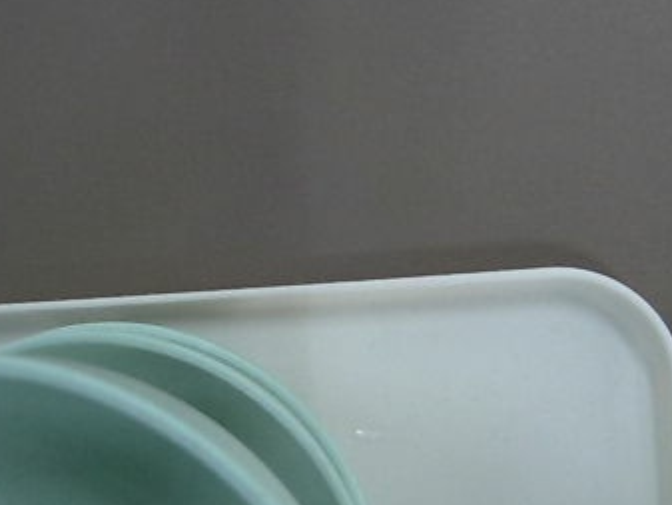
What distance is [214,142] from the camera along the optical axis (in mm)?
286

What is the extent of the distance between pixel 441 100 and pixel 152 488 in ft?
0.47

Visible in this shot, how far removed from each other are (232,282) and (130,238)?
3.6 centimetres

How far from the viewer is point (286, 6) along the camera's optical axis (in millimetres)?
283

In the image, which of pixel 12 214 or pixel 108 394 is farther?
pixel 12 214

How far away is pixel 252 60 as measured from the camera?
0.28 meters

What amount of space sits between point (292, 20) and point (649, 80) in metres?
0.11

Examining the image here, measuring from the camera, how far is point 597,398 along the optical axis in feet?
0.91

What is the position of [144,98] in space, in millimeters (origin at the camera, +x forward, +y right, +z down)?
(288, -60, -48)

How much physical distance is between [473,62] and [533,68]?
18mm

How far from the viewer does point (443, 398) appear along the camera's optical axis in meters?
0.28

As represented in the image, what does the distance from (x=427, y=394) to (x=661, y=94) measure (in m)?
0.11

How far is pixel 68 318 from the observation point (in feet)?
0.94

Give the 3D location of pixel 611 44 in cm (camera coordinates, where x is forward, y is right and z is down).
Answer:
(27.5, 8.1, -6.1)

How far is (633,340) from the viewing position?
27.3 cm

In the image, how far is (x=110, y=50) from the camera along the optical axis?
0.946ft

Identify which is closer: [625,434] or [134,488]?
[134,488]

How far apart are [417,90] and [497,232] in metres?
0.05

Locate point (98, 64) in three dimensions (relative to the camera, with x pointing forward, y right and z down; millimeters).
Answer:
(289, -75, -59)

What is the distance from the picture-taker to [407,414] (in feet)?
0.92

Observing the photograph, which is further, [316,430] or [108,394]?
[316,430]
